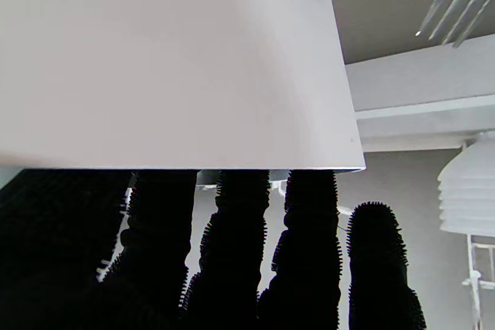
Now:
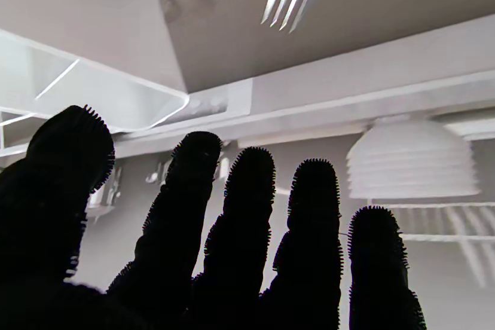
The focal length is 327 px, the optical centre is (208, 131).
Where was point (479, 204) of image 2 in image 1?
out of view
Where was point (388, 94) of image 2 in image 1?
out of view
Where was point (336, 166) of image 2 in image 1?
[422, 188]
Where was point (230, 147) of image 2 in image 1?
hidden
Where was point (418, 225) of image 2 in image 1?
out of view
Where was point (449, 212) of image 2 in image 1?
out of view
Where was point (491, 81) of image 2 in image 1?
out of view
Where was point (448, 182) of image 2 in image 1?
out of view
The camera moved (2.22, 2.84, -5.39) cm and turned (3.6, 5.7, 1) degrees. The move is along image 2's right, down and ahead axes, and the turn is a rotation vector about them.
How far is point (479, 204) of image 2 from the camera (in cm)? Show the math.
Match in image 1: out of view, so can't triangulate
Depth ≈ 28.0 cm
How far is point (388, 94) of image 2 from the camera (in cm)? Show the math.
Match in image 1: out of view, so can't triangulate
Depth ≈ 35.2 cm
